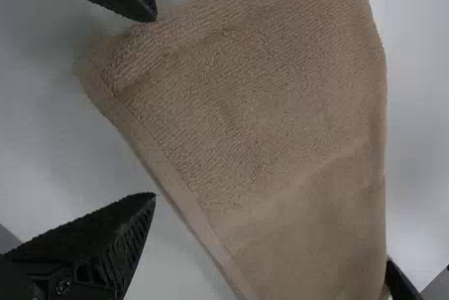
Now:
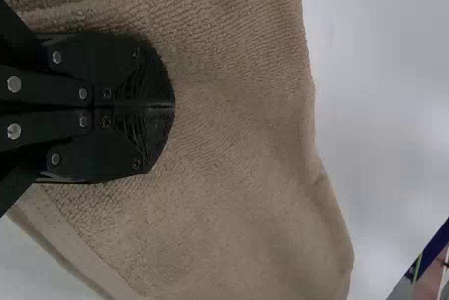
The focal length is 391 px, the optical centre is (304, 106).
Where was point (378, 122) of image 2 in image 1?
[429, 105]
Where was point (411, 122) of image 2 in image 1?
out of view
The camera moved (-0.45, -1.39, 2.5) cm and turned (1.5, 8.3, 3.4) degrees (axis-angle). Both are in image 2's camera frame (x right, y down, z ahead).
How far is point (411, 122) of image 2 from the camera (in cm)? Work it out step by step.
In image 1: out of view, so can't triangulate
Depth ≈ 47.6 cm
